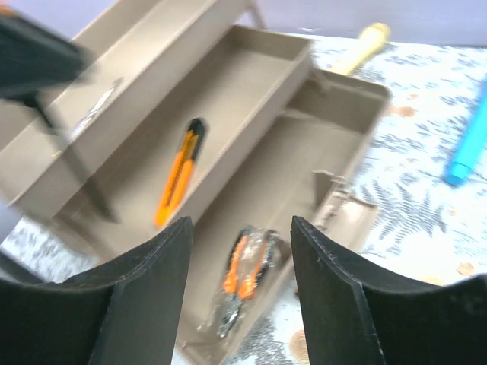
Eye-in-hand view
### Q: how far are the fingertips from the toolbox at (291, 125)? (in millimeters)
436 millimeters

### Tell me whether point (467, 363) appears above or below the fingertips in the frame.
Below

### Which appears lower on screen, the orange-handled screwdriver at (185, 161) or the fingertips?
The fingertips

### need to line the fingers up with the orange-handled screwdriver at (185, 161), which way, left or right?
Left

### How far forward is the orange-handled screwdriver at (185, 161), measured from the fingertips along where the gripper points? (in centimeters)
18.9 centimeters

